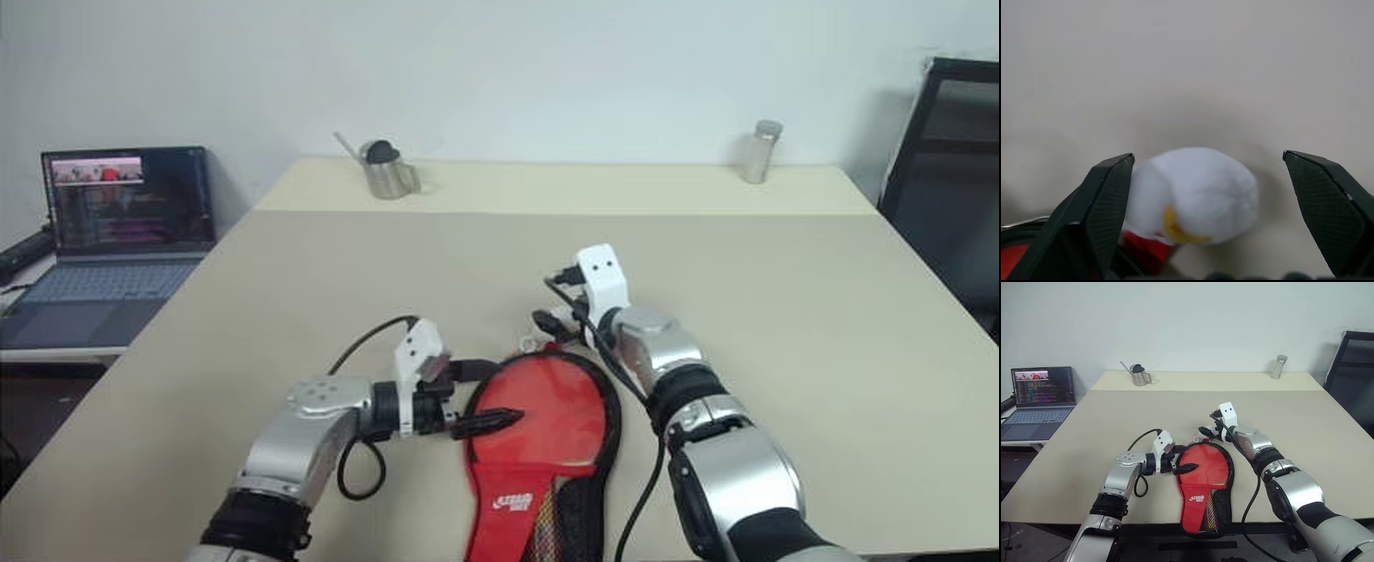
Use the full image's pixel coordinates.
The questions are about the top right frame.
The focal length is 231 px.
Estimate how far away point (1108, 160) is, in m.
0.089
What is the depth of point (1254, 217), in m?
0.113
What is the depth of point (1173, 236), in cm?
9.9
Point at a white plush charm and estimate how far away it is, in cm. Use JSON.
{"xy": [1195, 192], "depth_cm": 9.9}
